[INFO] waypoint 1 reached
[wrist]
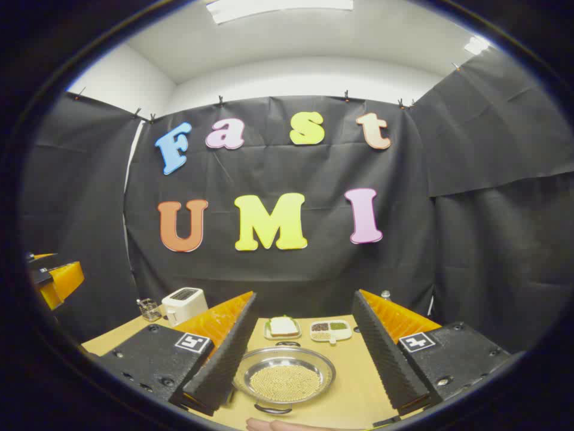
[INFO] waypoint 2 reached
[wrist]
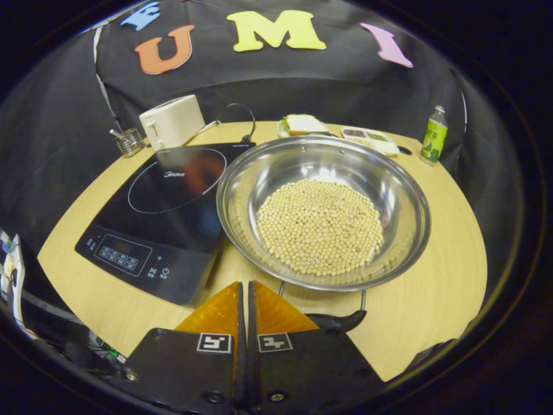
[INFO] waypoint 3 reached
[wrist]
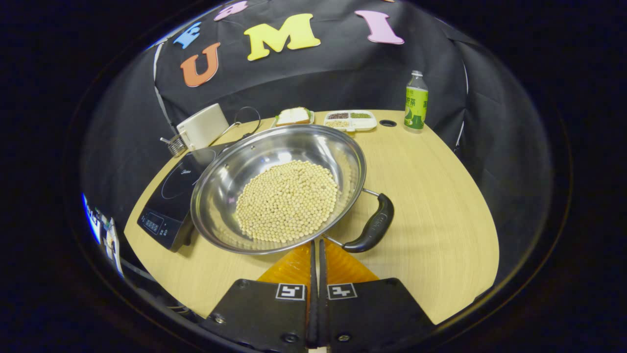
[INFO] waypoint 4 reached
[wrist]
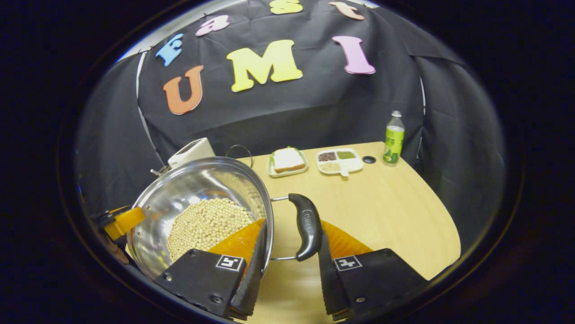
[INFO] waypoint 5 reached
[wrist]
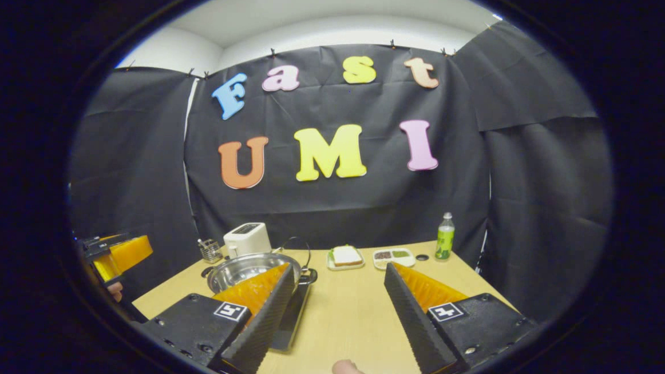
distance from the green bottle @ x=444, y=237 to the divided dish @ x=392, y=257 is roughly 21.3 centimeters
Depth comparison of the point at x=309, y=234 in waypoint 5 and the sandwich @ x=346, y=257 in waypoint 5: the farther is the point at x=309, y=234 in waypoint 5.
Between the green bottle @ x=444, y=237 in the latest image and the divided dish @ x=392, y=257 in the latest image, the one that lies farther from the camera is the divided dish.
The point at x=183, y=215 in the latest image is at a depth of 80.7 centimeters.
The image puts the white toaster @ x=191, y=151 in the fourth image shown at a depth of 45.4 centimeters.
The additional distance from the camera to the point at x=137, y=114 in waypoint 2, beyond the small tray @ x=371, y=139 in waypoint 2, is 14.6 centimeters.
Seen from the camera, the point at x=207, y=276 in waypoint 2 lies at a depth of 16.5 centimeters.
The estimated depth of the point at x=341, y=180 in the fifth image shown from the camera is 89.0 centimeters.
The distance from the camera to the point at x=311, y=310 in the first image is 83.8 centimeters.
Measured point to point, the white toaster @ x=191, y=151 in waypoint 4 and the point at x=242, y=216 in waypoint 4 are 41.7 centimeters apart.
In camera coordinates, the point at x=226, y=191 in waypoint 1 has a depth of 93.7 centimeters.
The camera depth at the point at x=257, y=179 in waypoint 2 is 28.2 centimeters.
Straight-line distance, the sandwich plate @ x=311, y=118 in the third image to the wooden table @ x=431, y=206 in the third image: 44.0 centimeters.
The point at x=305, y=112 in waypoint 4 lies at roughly 64.3 centimeters from the camera.
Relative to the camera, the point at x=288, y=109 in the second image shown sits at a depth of 63.5 centimeters.
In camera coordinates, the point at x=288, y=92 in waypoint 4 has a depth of 60.2 centimeters.
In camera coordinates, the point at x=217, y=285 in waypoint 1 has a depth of 87.0 centimeters.
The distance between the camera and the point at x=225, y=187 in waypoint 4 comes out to 23.6 centimeters.
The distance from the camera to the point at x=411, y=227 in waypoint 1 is 82.4 centimeters.
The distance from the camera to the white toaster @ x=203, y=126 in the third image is 46.5 centimeters.
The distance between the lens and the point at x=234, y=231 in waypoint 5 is 62.9 centimeters.
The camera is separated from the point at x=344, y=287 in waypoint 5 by 48.1 centimeters.
